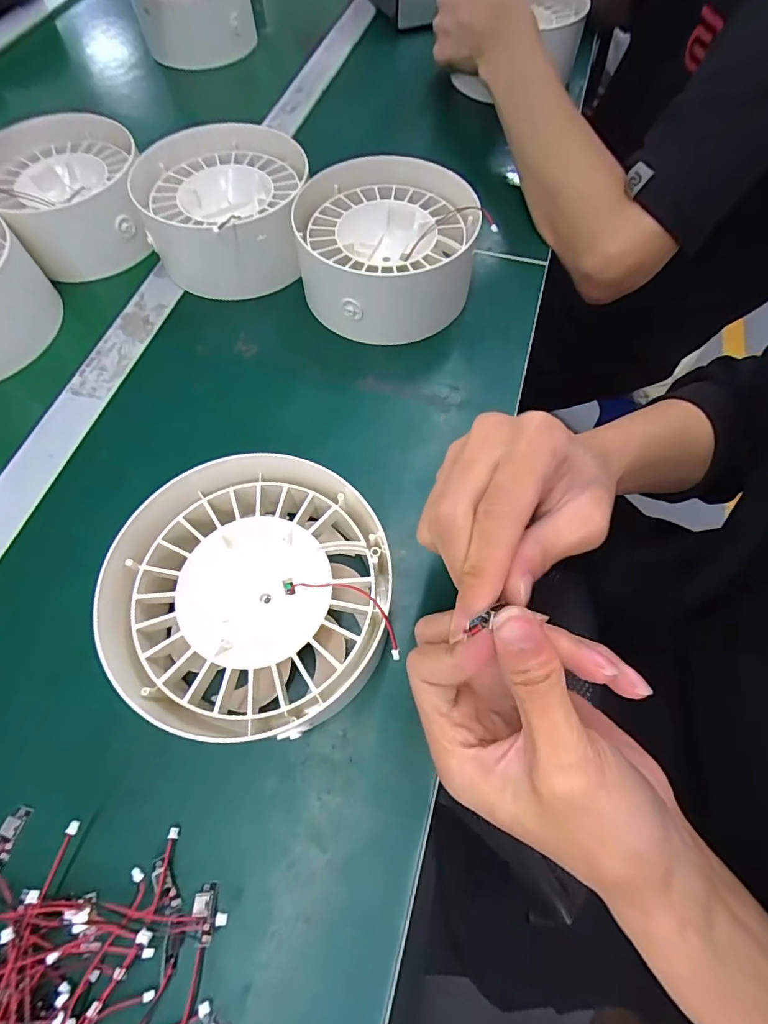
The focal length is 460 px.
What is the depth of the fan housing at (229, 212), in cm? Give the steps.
Edge pixels: (128, 177), (308, 177)
True size ≈ 15.4 cm
Size in pixels = 308 − 128 = 180 px
Distance from the camera = focal length × true size ÷ size in pixels = 460 × 15.4 ÷ 180 = 39.4 cm
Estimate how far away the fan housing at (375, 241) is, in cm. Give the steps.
Edge pixels: (291, 224), (481, 224)
True size ≈ 15.3 cm
Size in pixels = 481 − 291 = 190 px
Distance from the camera = focal length × true size ÷ size in pixels = 460 × 15.3 ÷ 190 = 37.0 cm
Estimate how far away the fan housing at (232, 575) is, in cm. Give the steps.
Edge pixels: (93, 597), (391, 597)
True size ≈ 16.4 cm
Size in pixels = 391 − 93 = 298 px
Distance from the camera = focal length × true size ÷ size in pixels = 460 × 16.4 ÷ 298 = 25.3 cm
